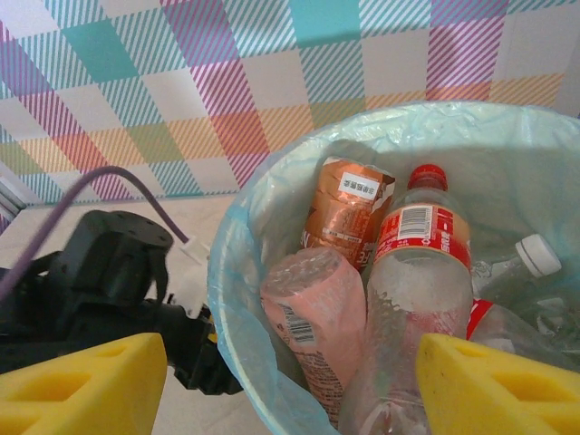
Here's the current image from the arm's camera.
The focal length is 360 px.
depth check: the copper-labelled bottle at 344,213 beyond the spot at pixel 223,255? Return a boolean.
True
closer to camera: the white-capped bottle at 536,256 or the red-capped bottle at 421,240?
red-capped bottle
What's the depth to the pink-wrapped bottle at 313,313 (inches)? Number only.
8.3
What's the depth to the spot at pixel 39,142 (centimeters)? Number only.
71.8
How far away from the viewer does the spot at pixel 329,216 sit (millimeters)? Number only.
265
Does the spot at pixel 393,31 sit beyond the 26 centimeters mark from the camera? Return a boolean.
True
